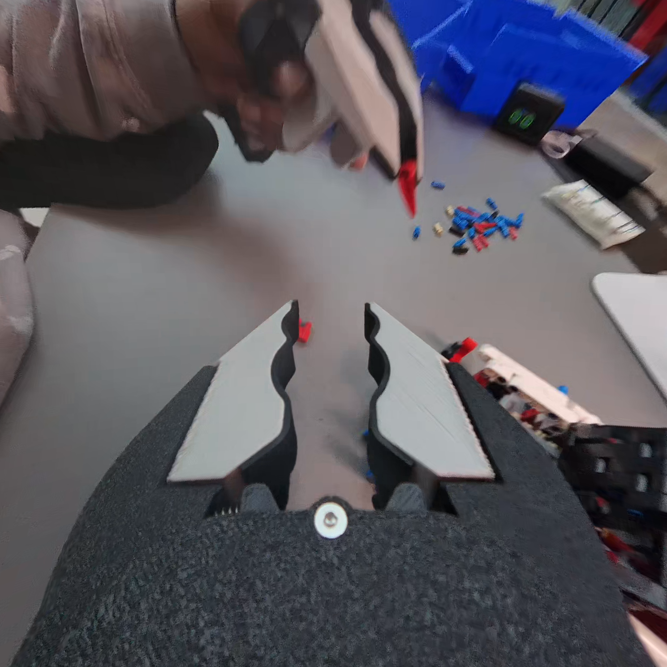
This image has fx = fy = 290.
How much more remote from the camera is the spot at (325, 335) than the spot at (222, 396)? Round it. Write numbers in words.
five inches
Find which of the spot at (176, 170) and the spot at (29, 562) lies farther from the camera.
the spot at (176, 170)
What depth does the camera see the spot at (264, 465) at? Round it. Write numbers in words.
three inches
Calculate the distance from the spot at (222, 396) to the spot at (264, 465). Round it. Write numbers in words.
one inch
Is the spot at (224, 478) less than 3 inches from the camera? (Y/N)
Y
